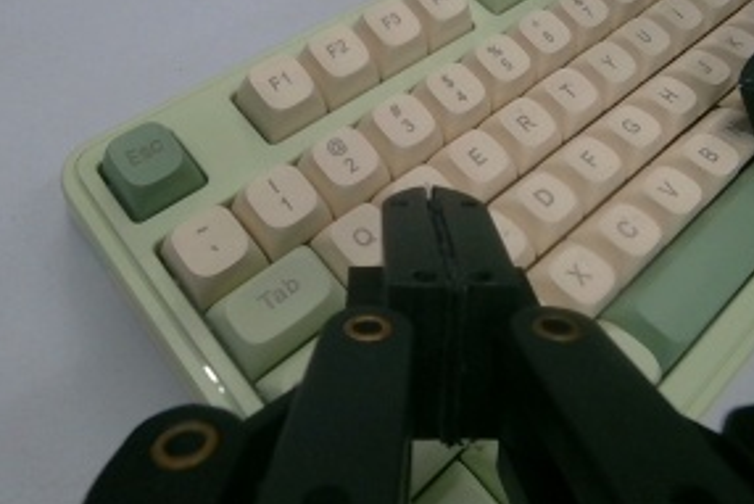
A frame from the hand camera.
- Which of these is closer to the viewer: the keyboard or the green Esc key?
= green Esc key
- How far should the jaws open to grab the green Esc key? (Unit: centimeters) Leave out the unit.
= 2
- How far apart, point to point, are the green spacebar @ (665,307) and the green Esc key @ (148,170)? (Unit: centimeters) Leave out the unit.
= 12
